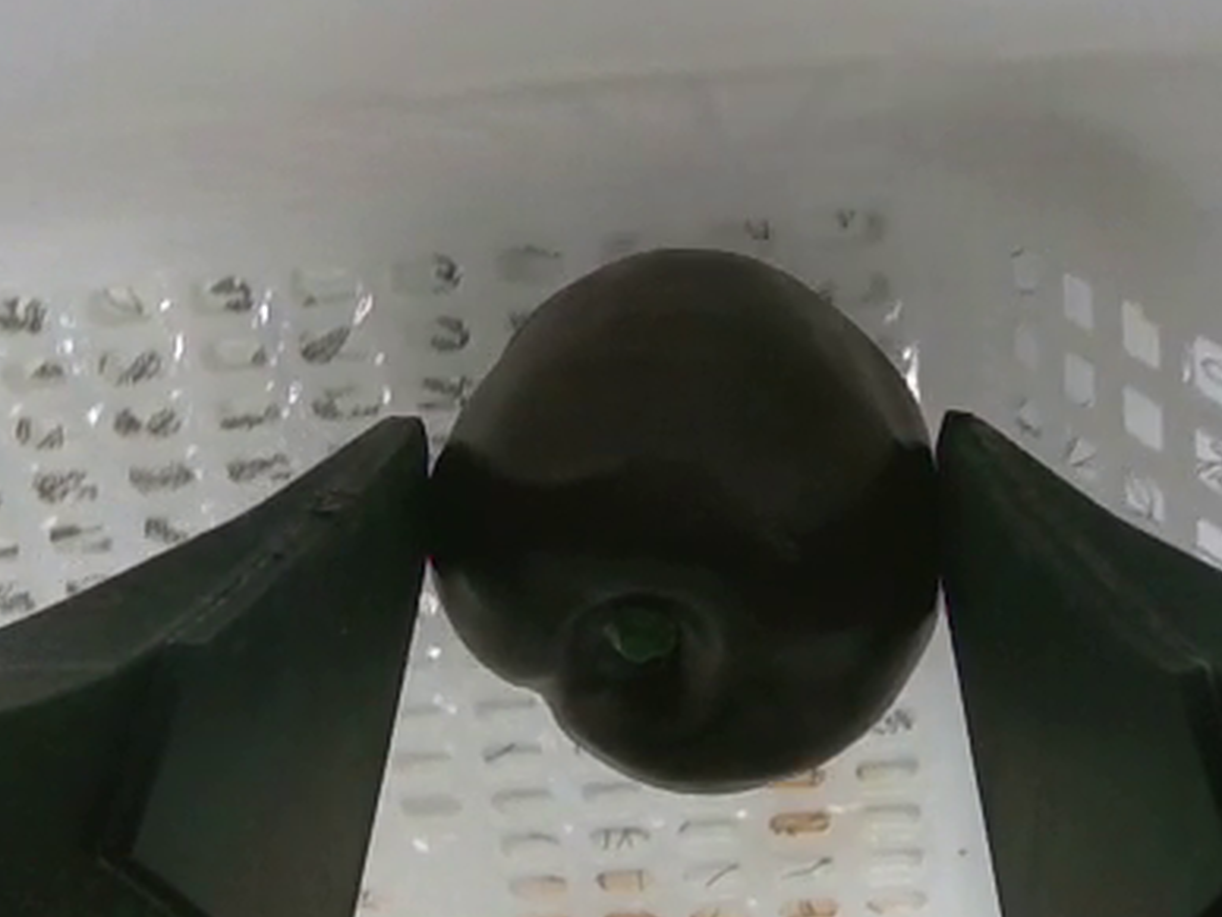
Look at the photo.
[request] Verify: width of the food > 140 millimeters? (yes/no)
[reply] No
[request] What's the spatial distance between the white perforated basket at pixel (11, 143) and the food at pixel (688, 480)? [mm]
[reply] 118
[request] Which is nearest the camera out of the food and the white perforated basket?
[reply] food
